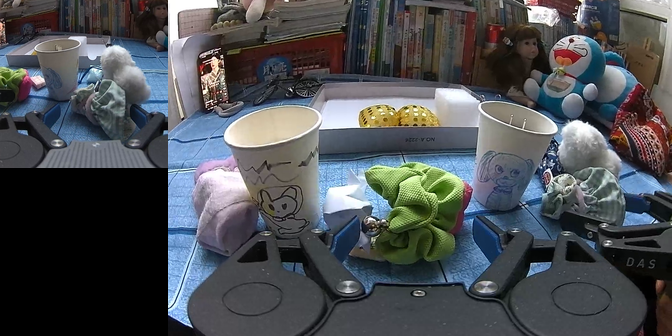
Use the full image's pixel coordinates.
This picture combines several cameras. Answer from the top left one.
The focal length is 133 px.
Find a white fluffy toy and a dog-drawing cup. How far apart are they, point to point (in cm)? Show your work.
White fluffy toy: pixel (124, 73), depth ~ 15.0 cm
Dog-drawing cup: pixel (59, 68), depth ~ 18.5 cm
Offset across the image ~ 8.5 cm
Depth offset = 18.5 - 15.0 = 3.5 cm
Total distance = sqrt(offset across the image**2 + depth offset**2) = sqrt(8.5**2 + 3.5**2) = 9.2 cm
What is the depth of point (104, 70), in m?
0.17
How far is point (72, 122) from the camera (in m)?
0.17
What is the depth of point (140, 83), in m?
0.14
